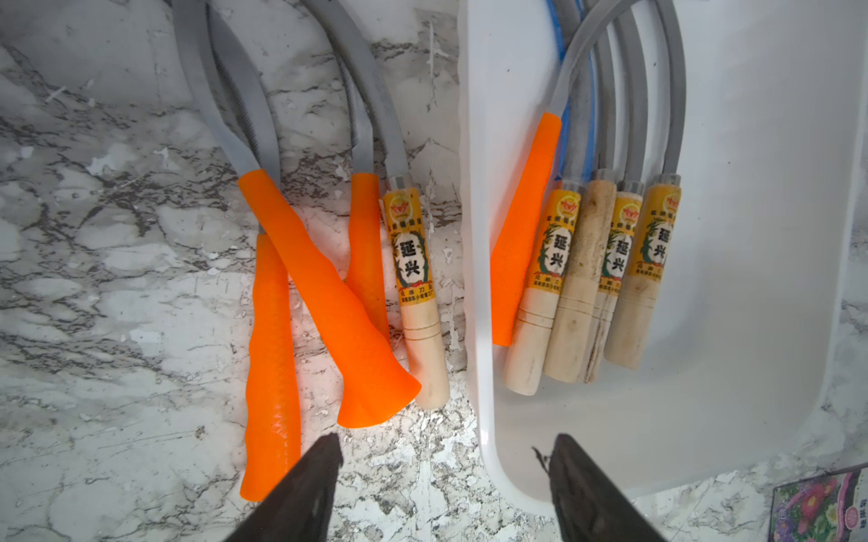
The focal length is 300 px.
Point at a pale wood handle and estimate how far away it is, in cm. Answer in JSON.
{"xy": [565, 356], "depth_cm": 19.7}
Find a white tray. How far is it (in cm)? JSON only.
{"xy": [715, 403], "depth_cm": 21.8}
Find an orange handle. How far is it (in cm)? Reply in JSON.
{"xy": [513, 247], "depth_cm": 19.5}
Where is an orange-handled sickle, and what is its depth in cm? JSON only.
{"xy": [272, 435], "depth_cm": 17.7}
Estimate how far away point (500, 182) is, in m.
0.206
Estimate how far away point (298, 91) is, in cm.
17.5
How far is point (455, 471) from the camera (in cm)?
22.7
